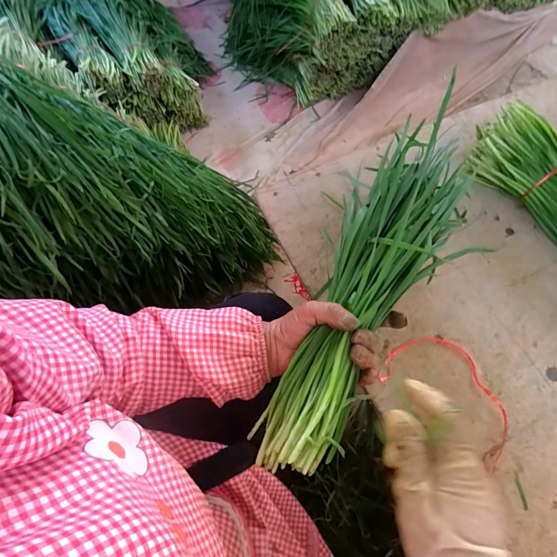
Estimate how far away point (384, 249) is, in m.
0.29
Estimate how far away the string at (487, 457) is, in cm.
39.4
